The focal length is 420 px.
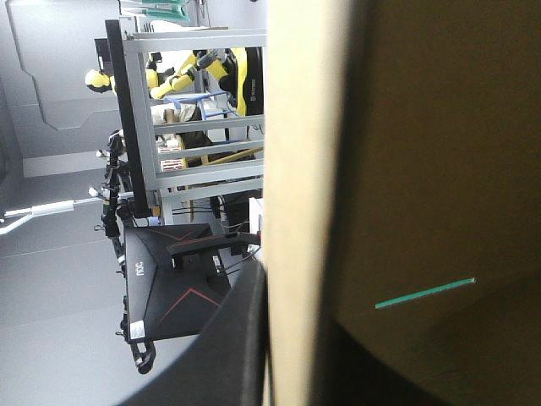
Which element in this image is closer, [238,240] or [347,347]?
[347,347]

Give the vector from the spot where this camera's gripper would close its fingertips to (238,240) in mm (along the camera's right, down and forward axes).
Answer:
(-112, 196, 1503)

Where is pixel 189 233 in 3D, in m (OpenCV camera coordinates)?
(-0.328, 0.216, 1.773)

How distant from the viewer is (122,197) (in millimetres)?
1921

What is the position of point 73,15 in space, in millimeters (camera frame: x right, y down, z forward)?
(-1663, -1429, 3622)

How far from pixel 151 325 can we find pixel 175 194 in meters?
0.782

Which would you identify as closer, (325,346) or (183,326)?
(325,346)

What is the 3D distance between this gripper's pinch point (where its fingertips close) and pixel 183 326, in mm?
1286

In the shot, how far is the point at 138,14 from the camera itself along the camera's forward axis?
3.196 m

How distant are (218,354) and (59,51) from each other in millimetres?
4280

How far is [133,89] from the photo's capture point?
5.480ft

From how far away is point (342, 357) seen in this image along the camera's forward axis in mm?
71

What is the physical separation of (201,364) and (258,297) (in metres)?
0.027

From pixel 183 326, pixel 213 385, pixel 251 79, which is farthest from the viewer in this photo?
pixel 251 79

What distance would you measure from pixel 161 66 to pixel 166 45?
188.9cm

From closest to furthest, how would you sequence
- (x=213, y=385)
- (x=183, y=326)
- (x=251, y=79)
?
(x=213, y=385), (x=183, y=326), (x=251, y=79)

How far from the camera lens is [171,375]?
67 mm

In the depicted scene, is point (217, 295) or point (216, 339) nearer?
point (216, 339)

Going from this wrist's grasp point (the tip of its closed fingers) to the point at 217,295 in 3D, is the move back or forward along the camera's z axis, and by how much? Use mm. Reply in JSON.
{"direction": "forward", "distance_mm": 1319}

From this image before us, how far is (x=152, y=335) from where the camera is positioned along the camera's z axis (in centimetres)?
127.8

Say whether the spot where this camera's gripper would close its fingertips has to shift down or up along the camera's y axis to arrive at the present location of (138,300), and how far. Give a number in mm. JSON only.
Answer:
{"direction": "down", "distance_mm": 366}

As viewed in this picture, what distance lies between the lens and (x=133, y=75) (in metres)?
1.660

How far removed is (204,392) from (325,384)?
0.71 inches

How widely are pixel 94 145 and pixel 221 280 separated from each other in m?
3.221

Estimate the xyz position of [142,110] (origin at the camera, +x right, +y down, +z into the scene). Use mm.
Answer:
(-508, -293, 1708)

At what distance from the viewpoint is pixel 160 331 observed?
4.226ft

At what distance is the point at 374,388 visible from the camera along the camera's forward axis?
0.200 feet
